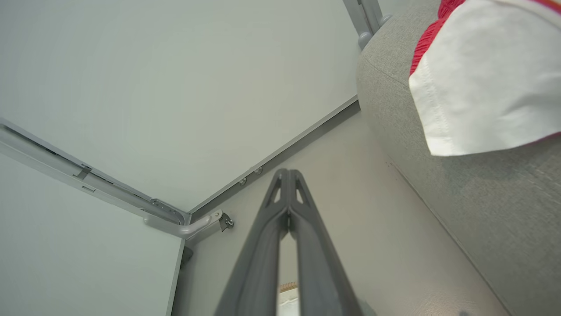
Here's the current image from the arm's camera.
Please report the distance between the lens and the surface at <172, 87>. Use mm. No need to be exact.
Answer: Depth: 614 millimetres.
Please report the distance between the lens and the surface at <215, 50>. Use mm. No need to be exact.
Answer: Depth: 570 millimetres.
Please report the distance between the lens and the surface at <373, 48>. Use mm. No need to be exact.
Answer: Depth: 343 millimetres.
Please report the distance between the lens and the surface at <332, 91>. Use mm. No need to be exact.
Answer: Depth: 687 millimetres.
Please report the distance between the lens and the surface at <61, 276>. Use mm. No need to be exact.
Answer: Depth: 502 millimetres.
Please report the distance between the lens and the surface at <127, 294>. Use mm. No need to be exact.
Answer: Depth: 599 millimetres.
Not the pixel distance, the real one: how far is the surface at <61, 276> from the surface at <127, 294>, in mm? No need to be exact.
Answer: About 174 millimetres, straight-line.
